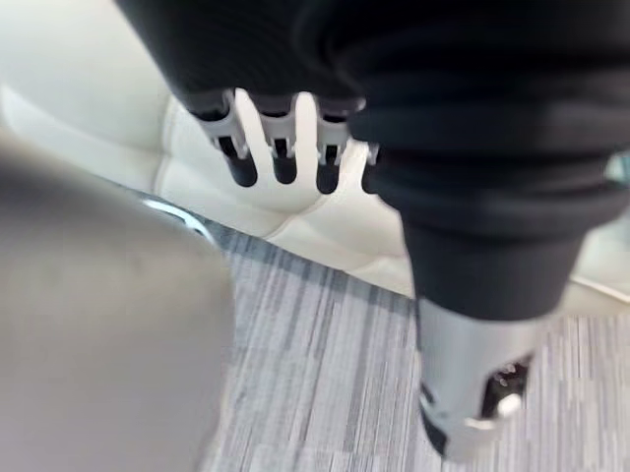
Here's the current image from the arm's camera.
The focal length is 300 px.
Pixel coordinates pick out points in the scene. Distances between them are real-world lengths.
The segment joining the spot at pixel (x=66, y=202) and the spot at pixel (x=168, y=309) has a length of 2 inches.
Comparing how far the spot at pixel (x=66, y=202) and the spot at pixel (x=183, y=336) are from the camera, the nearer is the spot at pixel (x=66, y=202).
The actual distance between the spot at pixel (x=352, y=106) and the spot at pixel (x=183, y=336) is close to 5 inches.
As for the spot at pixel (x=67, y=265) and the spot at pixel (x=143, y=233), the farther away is the spot at pixel (x=143, y=233).
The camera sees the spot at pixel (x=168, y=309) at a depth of 5 inches.
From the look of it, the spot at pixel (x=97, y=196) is 5 inches from the camera.
